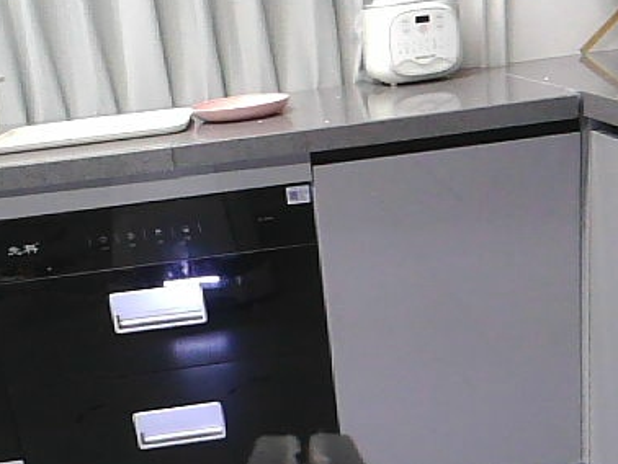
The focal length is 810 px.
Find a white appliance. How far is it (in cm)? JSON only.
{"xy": [409, 23], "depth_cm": 170.1}
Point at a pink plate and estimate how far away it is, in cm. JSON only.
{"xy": [260, 105], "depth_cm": 150.3}
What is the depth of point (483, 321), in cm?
149.0
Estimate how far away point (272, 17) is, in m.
1.897
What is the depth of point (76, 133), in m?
1.545
